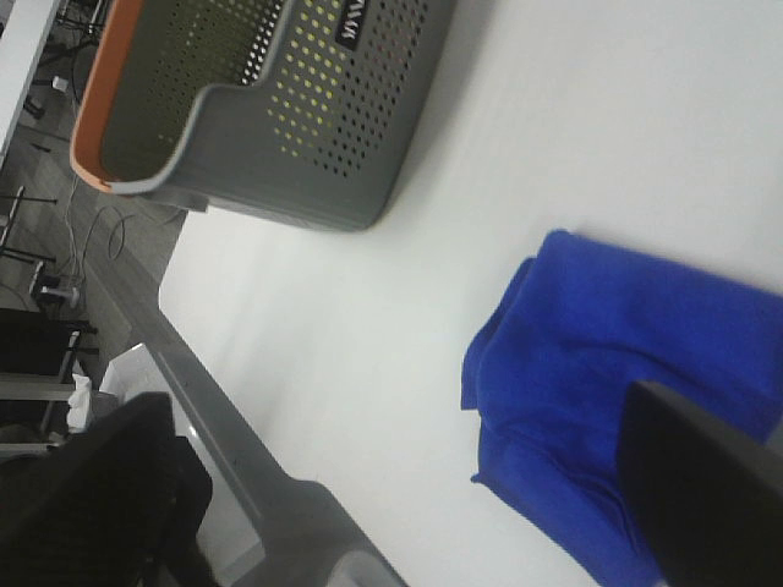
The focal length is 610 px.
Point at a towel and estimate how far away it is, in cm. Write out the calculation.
Position in the image: (593, 317)
Edge pixels: (521, 514), (703, 272)
Size in pixels = √((703 − 521)² + (514 − 272)²) = 303 px
Physical size ≈ 16.4 cm
Depth = focal length × physical size ÷ size in pixels = 610 × 16.4 ÷ 303 = 33.0 cm
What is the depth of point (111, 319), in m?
2.47
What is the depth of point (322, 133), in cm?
39.5
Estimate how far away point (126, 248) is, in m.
2.49
